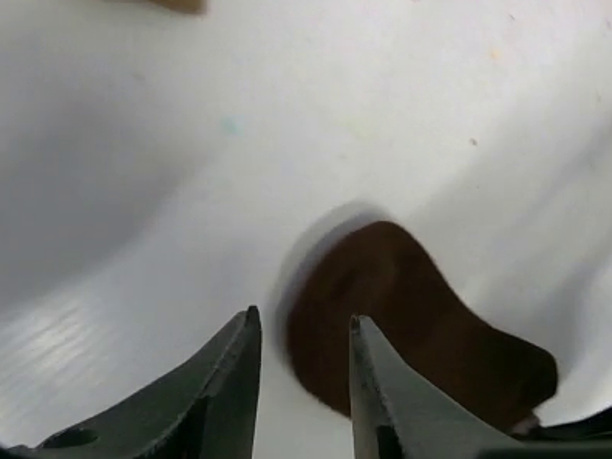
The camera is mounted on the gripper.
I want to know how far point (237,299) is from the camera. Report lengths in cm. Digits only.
24.1
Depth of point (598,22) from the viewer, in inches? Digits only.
13.2
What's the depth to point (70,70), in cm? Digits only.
19.8
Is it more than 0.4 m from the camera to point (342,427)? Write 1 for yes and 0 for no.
0
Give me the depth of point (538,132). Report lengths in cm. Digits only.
32.2
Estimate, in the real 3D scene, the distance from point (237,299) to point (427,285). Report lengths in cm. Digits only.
9.8
